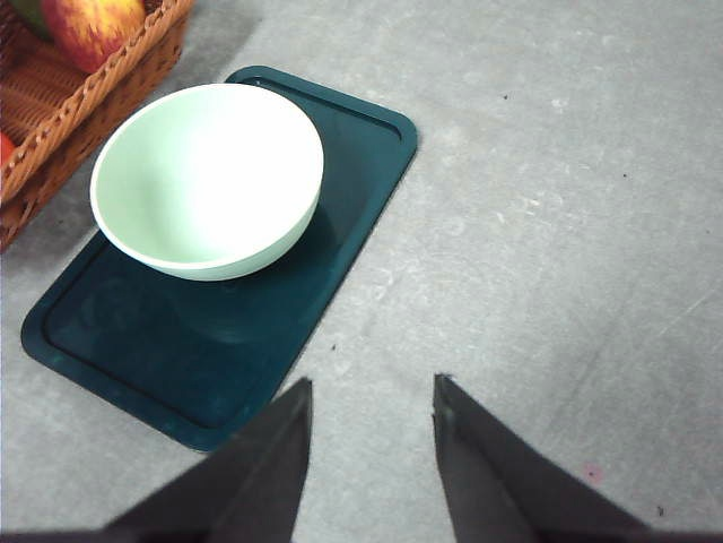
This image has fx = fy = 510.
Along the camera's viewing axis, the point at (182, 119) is 33.3 centimeters out.
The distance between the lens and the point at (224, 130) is 34.3 centimeters.
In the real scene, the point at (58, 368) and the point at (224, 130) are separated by 17.9 centimeters, point to point.
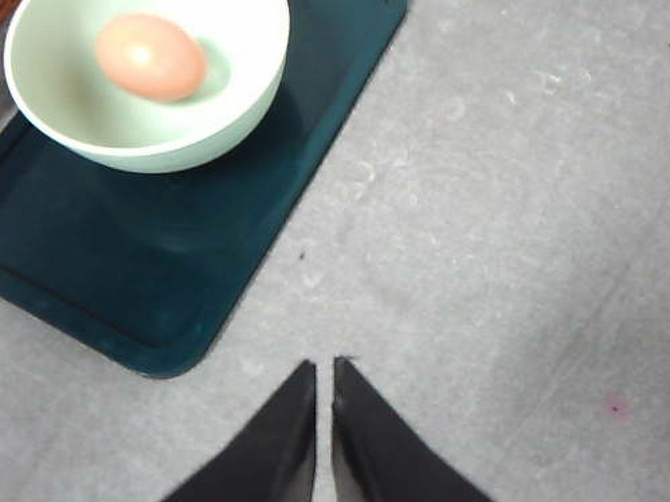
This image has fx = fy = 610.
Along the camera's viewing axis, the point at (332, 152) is 32.6 centimeters out.
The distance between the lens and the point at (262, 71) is 30.2 centimeters.
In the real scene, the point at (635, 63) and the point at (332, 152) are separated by 17.6 centimeters, point to point.
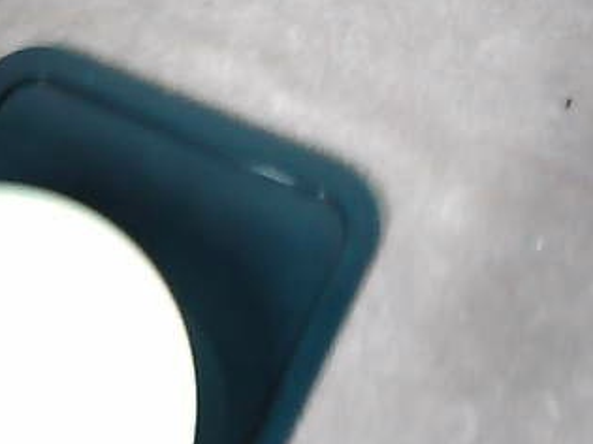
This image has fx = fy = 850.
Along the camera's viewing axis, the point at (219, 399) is 29.4 centimeters out.
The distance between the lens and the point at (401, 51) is 33.2 centimeters.
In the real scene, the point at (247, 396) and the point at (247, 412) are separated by 0.6 centimeters, point to point.
